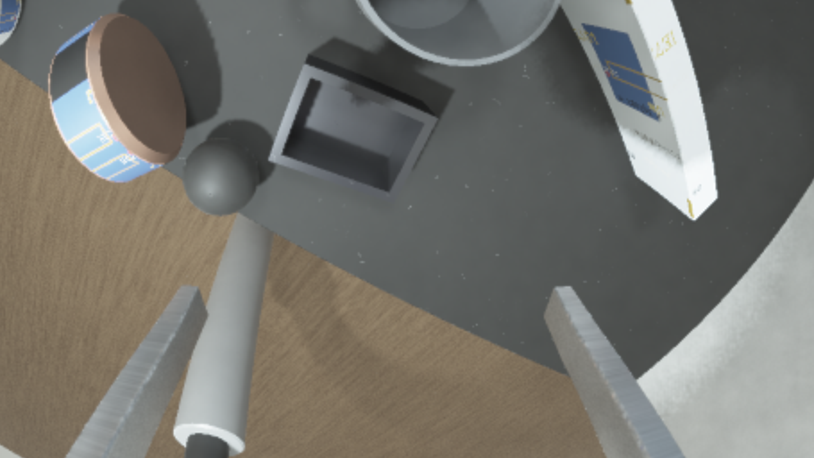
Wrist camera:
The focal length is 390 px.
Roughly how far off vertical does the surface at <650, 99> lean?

Approximately 0 deg

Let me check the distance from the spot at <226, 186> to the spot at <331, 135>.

Approximately 7.1 cm

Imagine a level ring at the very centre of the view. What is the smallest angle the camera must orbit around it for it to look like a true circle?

Approximately 35 deg

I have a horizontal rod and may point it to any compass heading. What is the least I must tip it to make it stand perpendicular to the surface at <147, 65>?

Approximately 0 deg

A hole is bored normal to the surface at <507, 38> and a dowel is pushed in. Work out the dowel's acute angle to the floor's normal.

Approximately 89 deg

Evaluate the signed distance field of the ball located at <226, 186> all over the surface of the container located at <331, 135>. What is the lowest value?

Approximately 1.3 cm

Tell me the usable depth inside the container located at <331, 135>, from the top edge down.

Approximately 3.1 cm

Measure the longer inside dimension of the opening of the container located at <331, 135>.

Approximately 6.4 cm

